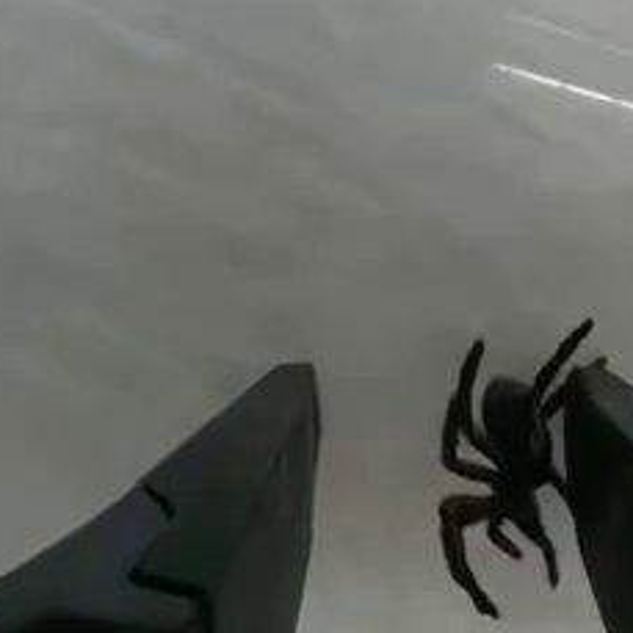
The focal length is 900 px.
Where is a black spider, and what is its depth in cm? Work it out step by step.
Pixel: (509, 440)
Opposite edges: (442, 454), (557, 470)
Size in the image = sqrt((557 - 442)^2 + (470 - 454)^2) = 116 px
Real size ≈ 1.3 cm
Distance = focal length * real size / size in the image = 900 * 1.3 / 116 = 10.1 cm
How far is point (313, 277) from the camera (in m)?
0.091
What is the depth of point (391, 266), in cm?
9.2
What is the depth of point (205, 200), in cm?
8.9
